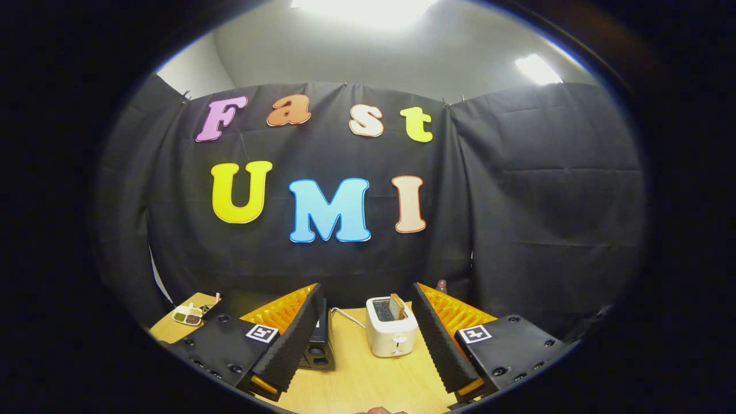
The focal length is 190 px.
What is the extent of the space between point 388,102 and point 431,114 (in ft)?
0.984

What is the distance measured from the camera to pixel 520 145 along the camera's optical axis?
0.641 metres

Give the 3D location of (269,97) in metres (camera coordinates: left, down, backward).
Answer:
(0.576, -0.749, -0.731)

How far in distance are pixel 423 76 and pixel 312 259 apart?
1.540 m

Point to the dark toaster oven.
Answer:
(317, 348)

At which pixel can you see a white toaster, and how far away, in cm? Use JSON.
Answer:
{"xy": [393, 334], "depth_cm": 38.9}

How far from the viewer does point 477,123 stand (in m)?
0.870

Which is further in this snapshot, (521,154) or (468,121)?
(468,121)

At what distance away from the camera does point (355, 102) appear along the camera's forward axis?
2.960 ft

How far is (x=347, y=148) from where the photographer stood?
862 mm

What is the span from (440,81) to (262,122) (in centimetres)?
125.7

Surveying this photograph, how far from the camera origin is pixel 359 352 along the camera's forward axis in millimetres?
421

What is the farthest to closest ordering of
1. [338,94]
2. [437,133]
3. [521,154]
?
[437,133]
[338,94]
[521,154]

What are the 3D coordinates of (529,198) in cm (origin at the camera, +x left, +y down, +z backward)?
(-69.5, -8.4, -61.7)

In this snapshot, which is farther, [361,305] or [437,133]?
[437,133]

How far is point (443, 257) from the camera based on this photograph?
3.046ft

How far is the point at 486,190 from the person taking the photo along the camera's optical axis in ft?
2.768

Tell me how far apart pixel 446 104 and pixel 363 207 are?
1.071m

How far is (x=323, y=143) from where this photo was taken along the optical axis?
2.713ft
